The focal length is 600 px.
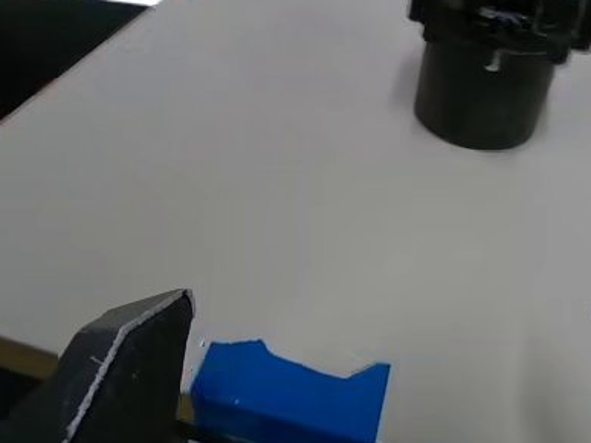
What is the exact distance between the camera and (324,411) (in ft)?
0.46

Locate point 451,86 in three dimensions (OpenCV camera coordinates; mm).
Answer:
(56, -48, 216)

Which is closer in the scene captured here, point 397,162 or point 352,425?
point 352,425

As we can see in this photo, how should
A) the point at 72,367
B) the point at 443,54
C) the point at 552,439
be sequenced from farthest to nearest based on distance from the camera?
the point at 443,54 → the point at 552,439 → the point at 72,367

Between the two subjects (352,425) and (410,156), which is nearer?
(352,425)

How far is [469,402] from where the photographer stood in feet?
0.46

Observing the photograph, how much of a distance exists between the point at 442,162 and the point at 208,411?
123 millimetres

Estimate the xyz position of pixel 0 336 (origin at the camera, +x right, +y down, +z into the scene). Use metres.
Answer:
(-0.078, 0.031, 0.164)

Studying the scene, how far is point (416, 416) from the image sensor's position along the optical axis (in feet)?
0.46

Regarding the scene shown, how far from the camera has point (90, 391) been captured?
67 mm

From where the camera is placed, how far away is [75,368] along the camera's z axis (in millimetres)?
71

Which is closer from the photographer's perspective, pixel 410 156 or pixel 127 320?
pixel 127 320

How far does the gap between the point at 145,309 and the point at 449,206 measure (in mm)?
132

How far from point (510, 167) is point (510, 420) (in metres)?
0.10

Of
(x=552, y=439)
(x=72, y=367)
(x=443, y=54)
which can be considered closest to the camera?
(x=72, y=367)

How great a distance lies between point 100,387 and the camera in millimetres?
68

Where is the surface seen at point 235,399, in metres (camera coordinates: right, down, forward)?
(-0.014, 0.043, 0.145)

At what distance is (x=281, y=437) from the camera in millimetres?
142

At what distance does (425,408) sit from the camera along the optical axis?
0.14 meters

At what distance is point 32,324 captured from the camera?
16.7 centimetres

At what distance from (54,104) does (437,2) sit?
157 millimetres

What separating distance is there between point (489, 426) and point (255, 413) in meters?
0.06
